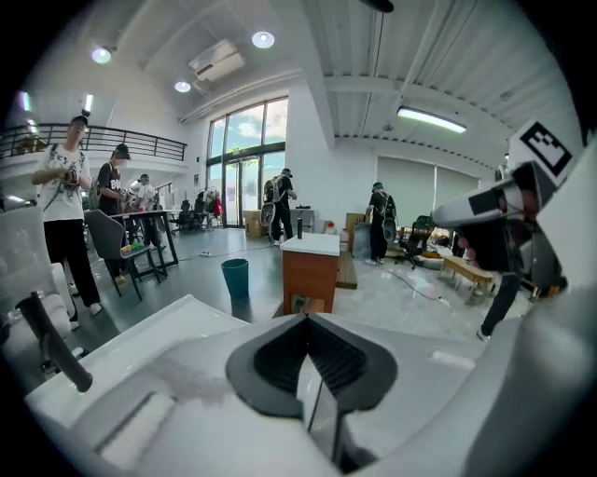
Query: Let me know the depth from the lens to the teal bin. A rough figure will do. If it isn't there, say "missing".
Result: Roughly 3 ft.
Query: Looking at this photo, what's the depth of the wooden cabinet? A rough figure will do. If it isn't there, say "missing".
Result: 3 ft or so.
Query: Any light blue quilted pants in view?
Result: Nope.
